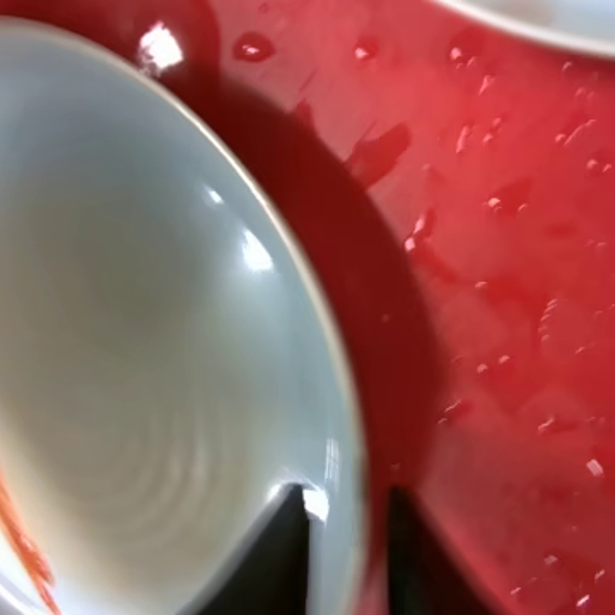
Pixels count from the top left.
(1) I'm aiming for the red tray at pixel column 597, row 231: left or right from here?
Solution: Right
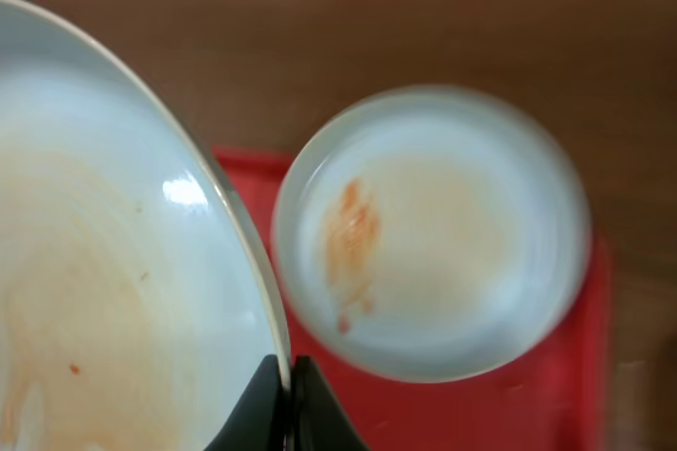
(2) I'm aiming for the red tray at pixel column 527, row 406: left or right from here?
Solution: Right
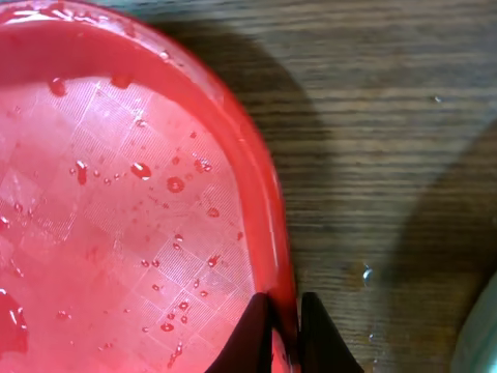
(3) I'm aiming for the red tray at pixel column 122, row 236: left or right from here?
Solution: Left
